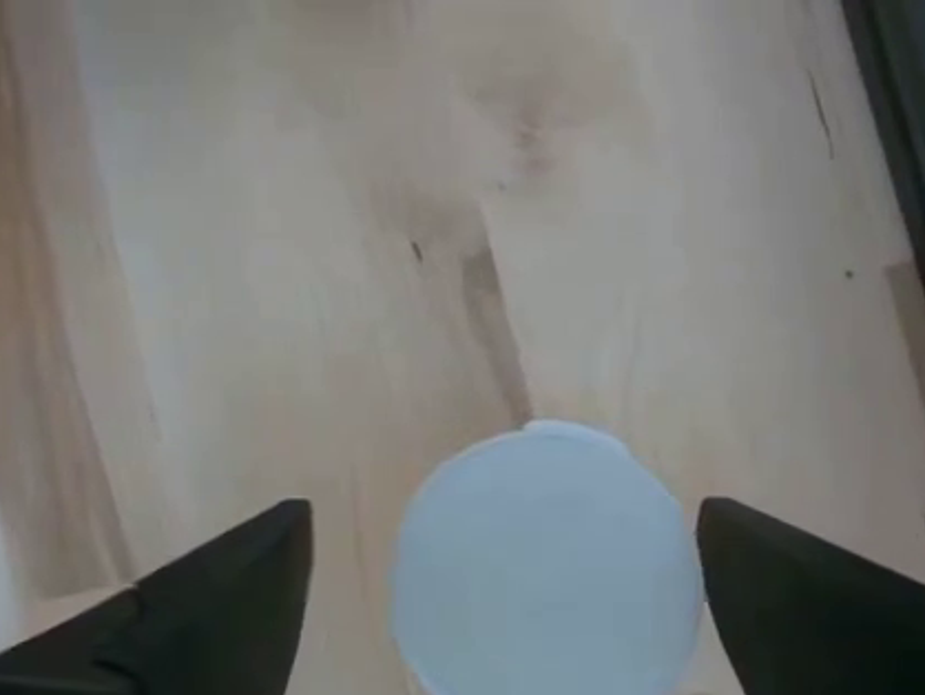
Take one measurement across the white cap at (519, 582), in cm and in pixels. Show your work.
True size ~ 4.2 cm
Endpoints: (392, 582), (700, 582)
Apparent size = 700 - 392 = 308 px
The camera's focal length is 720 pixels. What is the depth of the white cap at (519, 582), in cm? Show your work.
Distance from the camera = focal length * true size / apparent size = 720 * 4.2 / 308 = 9.8 cm
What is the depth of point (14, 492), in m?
0.174
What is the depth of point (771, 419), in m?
0.166
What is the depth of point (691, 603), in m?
0.098
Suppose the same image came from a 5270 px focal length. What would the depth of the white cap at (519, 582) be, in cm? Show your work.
Distance from the camera = focal length * true size / apparent size = 5270 * 4.2 / 308 = 71.9 cm
